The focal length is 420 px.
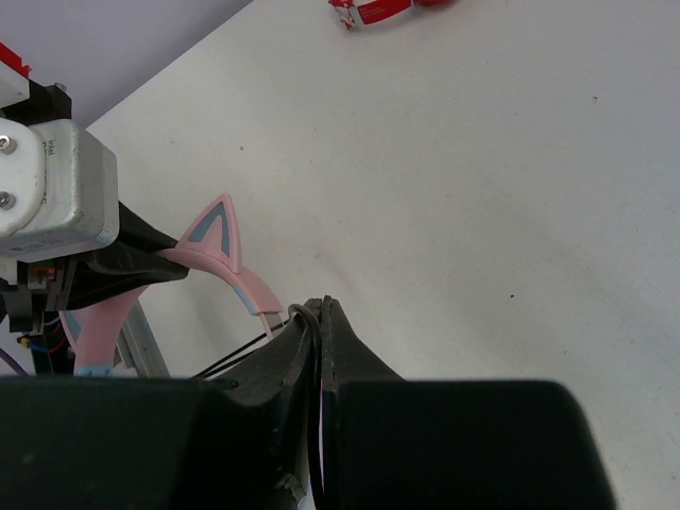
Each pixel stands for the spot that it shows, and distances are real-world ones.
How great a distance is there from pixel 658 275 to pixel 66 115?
420 mm

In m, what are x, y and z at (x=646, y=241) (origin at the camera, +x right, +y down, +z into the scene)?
(0.267, -0.017, 0.358)

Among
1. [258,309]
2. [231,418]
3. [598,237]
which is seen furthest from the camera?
[598,237]

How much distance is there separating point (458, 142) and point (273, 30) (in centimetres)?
35.4

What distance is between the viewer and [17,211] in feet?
0.427

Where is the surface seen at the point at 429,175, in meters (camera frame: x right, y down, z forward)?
(0.096, -0.092, 0.445)

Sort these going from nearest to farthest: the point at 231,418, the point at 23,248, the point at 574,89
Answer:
the point at 231,418
the point at 23,248
the point at 574,89

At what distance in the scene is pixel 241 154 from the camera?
1.763ft

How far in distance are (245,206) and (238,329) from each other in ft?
0.497

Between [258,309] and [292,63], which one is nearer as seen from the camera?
[258,309]

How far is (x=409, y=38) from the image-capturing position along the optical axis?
52.9cm

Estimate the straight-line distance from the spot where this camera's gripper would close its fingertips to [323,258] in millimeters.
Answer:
296

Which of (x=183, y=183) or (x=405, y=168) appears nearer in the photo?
(x=405, y=168)

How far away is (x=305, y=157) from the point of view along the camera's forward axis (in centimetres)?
50.4

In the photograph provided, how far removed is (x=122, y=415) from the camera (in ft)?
0.105

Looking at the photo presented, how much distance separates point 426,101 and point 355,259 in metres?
0.210

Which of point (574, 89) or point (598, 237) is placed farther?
point (574, 89)

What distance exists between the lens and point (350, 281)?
16.76 inches

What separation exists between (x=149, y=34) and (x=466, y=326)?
64.2cm

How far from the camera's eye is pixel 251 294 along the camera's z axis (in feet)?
0.811

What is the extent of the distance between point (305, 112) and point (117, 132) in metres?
0.313

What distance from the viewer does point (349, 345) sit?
3.87 inches

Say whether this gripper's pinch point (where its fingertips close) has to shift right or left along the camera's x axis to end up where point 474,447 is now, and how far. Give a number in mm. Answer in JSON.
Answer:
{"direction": "right", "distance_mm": 16}

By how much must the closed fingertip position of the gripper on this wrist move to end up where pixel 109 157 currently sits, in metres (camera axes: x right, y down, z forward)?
(-0.082, -0.056, 0.008)

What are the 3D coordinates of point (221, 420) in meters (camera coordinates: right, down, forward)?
(-0.009, 0.012, 0.033)

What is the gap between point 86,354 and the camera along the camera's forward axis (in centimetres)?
30.0

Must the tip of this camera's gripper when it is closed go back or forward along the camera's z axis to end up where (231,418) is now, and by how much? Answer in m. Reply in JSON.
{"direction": "back", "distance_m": 0.115}
